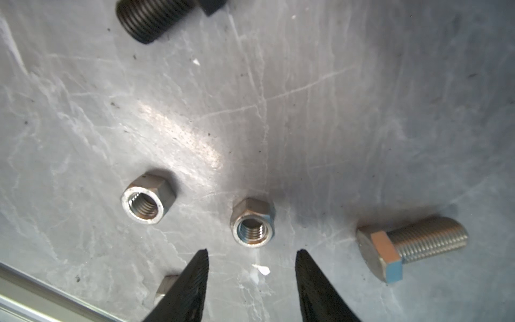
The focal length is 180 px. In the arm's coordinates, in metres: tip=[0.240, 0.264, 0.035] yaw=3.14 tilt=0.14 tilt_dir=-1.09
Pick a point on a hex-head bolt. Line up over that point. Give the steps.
Hex-head bolt: pixel (412, 245)
Where the gripper would land: (250, 242)
Offset right in the image: about 0.087 m
Offset up in the image: about 0.005 m
Image right, in the arm's axes = (cos(yaw), sin(yaw)) = (cos(3.14), sin(3.14)) = (-1.000, 0.002)
Image up, in the arm's axes = (-sin(yaw), cos(yaw)) = (-0.002, -1.000)
Move = offset right * image right + offset up * image up = 0.087 * (-1.000, 0.002) + 0.005 * (-0.002, -1.000) = (-0.087, -0.005) m
Goal = tip + move = (0.240, 0.264) + (-0.087, -0.005) = (0.153, 0.259) m
Distance to move = sqrt((-0.087)^2 + (-0.005)^2) = 0.087 m
Lined up to begin with (within 0.02 m)? 0.087 >= 0.02, so no
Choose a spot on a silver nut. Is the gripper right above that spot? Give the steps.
Silver nut: pixel (253, 224)
Where the gripper would land: (250, 242)
Offset right in the image: about 0.001 m
Offset up in the image: about 0.008 m
Image right, in the arm's axes = (cos(yaw), sin(yaw)) = (cos(3.14), sin(3.14)) = (-1.000, 0.002)
Image up, in the arm's axes = (-sin(yaw), cos(yaw)) = (-0.002, -1.000)
Move = offset right * image right + offset up * image up = 0.001 * (-1.000, 0.002) + 0.008 * (-0.002, -1.000) = (-0.001, -0.008) m
Goal = tip + move = (0.240, 0.264) + (-0.001, -0.008) = (0.239, 0.256) m
Distance to move = sqrt((-0.001)^2 + (-0.008)^2) = 0.008 m
Lined up (within 0.02 m)? 0.008 < 0.02, so yes
